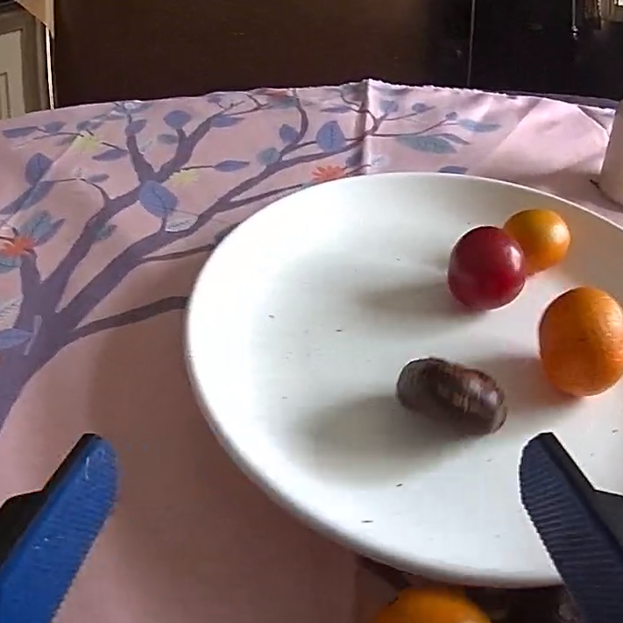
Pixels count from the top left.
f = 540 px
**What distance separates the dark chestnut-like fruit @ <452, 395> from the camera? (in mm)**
About 194 millimetres.

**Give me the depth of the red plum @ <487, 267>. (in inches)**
9.7 inches, roughly.

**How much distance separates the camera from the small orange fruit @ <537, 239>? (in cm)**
It's about 27.6 centimetres away.

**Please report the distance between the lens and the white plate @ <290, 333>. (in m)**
The depth is 0.251 metres.

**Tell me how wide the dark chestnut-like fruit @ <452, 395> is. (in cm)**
2.4 centimetres

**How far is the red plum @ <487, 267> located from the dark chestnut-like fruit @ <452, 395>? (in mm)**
I'd say 78 millimetres.

